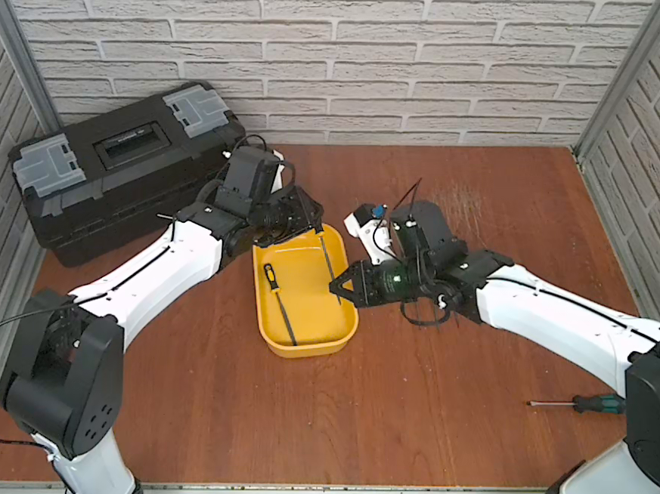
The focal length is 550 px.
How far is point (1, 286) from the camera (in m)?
1.043
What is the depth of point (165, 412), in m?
0.864
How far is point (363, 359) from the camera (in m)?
0.922
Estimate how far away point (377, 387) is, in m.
0.889
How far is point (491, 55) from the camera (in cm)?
109.4
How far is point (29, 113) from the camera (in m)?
1.142
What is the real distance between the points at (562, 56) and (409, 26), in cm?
32.1
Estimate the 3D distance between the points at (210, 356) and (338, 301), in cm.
25.1
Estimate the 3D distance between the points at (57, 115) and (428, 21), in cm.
80.4
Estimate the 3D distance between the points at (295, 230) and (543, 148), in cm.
74.0
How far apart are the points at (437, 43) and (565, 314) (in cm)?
67.9
